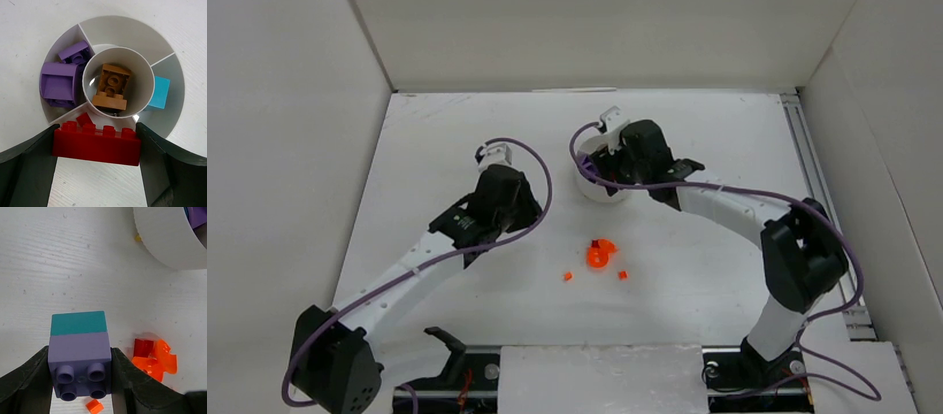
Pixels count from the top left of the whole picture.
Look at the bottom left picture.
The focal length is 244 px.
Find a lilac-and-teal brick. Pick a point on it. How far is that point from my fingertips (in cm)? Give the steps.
Where the fingertips would meet: pixel (81, 352), depth ≈ 14.9 cm
Lilac-and-teal brick: pixel (79, 352), depth ≈ 12.4 cm
Ahead = object depth - fingertip depth = 12.4 - 14.9 = -2.5 cm
Right of the fingertips ≈ 0.0 cm
Down from the fingertips ≈ -0.2 cm
Straight-line distance = sqrt(ahead^2 + right^2 + down^2) = sqrt((-2.5)^2 + 0.0^2 + (-0.2)^2) = 2.5 cm
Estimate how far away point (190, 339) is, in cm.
35.3
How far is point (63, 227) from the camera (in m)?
0.266
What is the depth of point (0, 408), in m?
0.062
